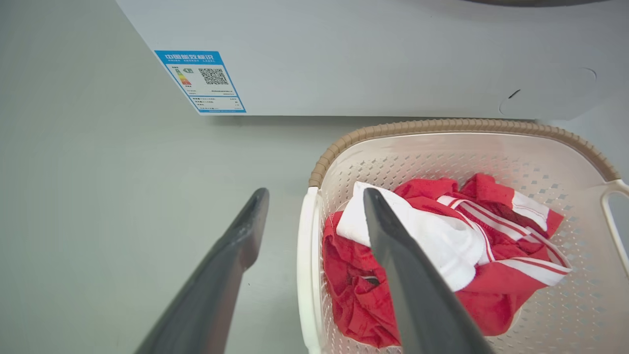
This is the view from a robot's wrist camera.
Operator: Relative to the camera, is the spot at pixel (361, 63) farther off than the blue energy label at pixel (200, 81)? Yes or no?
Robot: no
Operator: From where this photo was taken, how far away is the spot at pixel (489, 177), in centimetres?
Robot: 27.8 centimetres
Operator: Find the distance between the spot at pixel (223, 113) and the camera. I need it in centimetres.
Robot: 36.5 centimetres
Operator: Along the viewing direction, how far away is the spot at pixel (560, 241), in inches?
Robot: 9.2 inches
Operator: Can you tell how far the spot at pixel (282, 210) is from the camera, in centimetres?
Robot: 35.1 centimetres
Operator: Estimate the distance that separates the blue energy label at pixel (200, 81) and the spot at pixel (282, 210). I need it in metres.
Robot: 0.202 metres
